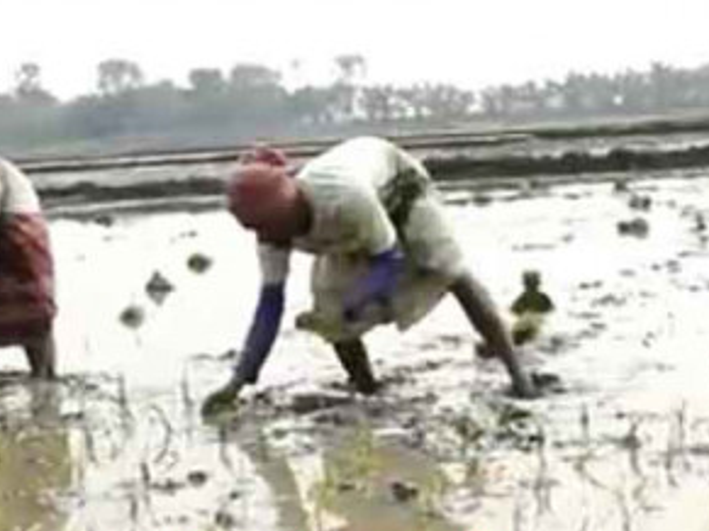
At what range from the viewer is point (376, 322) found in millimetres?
5611

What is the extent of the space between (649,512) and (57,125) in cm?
6019

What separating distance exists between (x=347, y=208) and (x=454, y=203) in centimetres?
1147

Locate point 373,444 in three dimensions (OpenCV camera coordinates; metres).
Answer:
(0.07, 0.60, 5.15)

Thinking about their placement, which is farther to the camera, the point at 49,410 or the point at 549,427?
the point at 49,410

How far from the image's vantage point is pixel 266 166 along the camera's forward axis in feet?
16.6

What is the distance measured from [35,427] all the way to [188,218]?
35.6 ft

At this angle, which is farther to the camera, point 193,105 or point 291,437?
point 193,105

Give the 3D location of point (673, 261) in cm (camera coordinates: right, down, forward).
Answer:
(205, -2, 984)

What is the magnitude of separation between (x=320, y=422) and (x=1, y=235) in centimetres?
180

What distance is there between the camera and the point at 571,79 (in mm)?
66784

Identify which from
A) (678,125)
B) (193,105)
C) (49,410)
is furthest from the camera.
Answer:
(193,105)

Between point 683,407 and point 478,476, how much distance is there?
1088 millimetres

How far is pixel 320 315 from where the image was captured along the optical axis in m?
5.66

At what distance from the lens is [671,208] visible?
1427 centimetres

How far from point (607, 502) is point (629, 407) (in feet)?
4.13

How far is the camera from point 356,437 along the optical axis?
208 inches

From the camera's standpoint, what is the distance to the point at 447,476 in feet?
15.4

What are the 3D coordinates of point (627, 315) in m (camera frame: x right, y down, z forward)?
(1.37, 0.25, 7.70)

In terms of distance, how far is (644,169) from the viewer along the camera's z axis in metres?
20.3

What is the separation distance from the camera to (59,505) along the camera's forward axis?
473 centimetres

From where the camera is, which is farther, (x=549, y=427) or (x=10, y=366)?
(x=10, y=366)

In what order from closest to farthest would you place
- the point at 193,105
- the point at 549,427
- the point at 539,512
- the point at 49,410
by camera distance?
1. the point at 539,512
2. the point at 549,427
3. the point at 49,410
4. the point at 193,105
